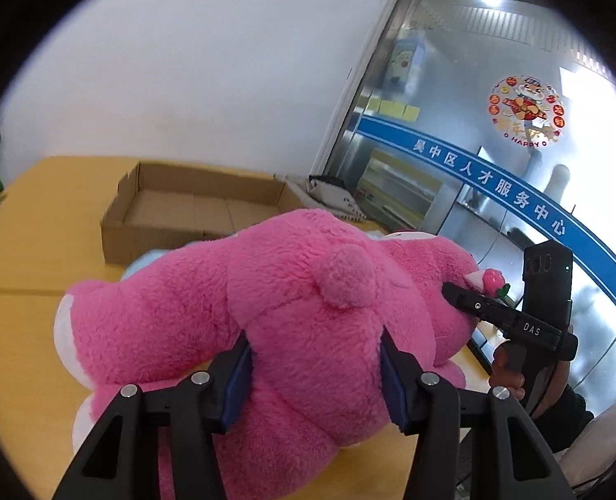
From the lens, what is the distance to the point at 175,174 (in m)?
0.560

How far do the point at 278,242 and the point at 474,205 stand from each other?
2.798 feet

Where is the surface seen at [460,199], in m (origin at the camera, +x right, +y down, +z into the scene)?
(0.536, -0.184, 0.766)

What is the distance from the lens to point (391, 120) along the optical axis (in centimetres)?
99.9

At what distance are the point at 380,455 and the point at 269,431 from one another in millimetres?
239

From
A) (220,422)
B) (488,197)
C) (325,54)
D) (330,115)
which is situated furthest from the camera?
(330,115)

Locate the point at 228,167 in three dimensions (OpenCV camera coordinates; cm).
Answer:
(-35.2, -36.7, 104.5)

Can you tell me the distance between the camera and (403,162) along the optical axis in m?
0.969

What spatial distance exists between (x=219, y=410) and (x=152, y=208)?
56.2 centimetres

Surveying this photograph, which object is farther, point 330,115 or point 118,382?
point 330,115

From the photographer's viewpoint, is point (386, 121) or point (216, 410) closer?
point (216, 410)

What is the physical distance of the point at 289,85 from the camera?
3.107 ft

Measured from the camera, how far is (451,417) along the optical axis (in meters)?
0.052

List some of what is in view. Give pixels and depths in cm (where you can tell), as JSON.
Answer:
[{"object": "big pink plush bear", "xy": [297, 305], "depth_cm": 10.1}, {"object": "yellow table", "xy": [33, 264]}]

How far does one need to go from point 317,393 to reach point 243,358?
0.108ft

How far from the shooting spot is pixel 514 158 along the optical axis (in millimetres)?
578

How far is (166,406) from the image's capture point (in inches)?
2.45

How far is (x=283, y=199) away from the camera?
71.4 cm
